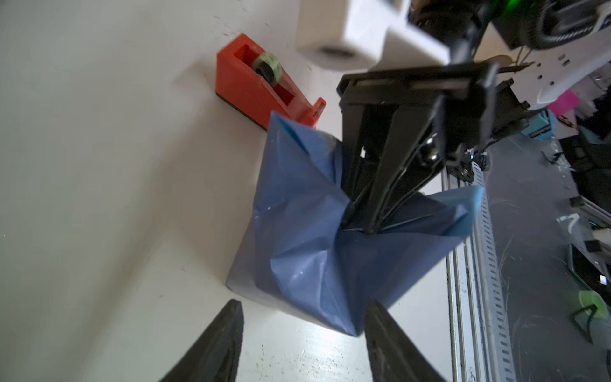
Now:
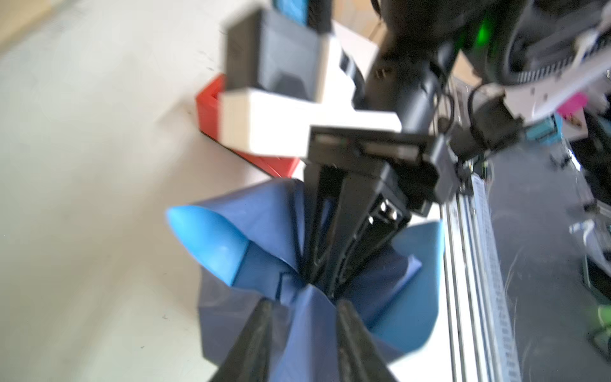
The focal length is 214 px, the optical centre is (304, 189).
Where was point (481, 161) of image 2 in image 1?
[480, 152]
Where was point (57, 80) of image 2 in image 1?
[70, 26]
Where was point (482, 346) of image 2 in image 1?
[478, 318]
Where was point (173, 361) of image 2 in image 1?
[192, 310]
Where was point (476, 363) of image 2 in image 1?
[472, 332]
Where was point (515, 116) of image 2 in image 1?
[520, 103]
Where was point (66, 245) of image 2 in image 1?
[84, 191]
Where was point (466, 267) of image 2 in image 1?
[465, 246]
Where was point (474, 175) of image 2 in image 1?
[473, 163]
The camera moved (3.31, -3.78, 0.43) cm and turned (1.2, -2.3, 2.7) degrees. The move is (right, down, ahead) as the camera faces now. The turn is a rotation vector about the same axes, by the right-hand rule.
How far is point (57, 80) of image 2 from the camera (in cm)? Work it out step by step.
In image 1: (70, 26)
Lens distortion: small, but non-square pixels can throw off triangulation
Estimated depth ≈ 28.1 cm
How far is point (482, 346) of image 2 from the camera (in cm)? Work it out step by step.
In image 1: (478, 318)
Lens distortion: small, but non-square pixels can throw off triangulation
Estimated depth ≈ 33.2 cm
